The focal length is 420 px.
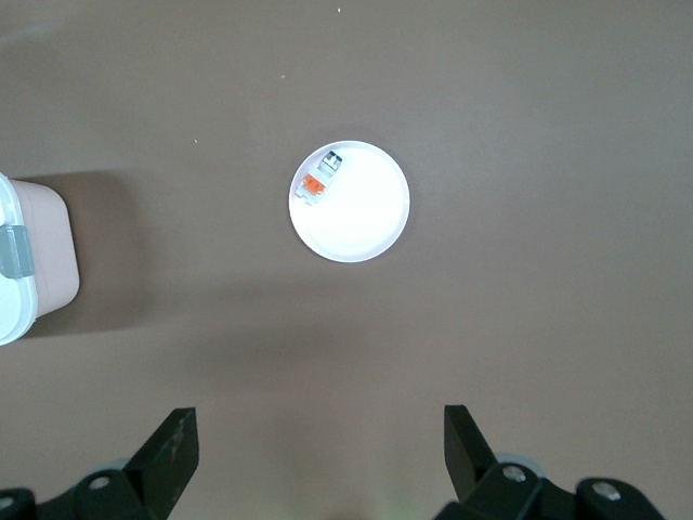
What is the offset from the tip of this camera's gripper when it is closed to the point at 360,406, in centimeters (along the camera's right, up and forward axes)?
(2.9, -18.2, 53.3)

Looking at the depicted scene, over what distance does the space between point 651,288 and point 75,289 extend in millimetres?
919

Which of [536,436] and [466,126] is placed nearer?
[466,126]

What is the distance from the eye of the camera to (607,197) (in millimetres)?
649

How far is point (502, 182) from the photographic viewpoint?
2.132 feet

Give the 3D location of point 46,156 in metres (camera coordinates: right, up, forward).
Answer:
(-0.482, 0.167, 0.660)

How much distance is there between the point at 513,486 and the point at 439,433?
655mm

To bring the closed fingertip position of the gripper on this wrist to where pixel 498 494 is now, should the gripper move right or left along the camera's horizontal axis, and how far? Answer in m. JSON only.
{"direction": "right", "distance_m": 0.046}

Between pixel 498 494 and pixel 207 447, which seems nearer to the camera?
pixel 498 494

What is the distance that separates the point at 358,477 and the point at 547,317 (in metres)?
0.413

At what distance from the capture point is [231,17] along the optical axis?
630 mm

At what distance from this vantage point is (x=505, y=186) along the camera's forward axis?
0.651 meters

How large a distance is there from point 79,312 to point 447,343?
1.998ft

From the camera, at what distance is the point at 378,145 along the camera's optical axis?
647 millimetres

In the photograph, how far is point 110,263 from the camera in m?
0.678

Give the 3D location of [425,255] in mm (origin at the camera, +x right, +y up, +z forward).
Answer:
(120, 10, 665)

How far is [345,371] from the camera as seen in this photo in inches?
27.18

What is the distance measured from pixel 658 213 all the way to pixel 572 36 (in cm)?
30.5

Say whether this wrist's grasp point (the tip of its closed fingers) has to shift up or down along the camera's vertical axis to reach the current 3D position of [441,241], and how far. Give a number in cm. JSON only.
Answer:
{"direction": "up", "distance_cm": 9.2}

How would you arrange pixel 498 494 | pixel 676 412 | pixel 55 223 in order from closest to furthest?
pixel 498 494
pixel 55 223
pixel 676 412

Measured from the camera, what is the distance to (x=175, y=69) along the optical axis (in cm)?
64.0

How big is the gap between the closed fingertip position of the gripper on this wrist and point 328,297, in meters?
0.514

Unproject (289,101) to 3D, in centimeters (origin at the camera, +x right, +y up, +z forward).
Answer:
(-9.1, 24.6, 64.2)

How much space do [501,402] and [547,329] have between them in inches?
5.56

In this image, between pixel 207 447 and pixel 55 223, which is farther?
pixel 207 447

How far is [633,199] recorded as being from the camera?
0.649 metres

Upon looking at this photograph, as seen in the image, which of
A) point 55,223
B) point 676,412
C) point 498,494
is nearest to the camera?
point 498,494
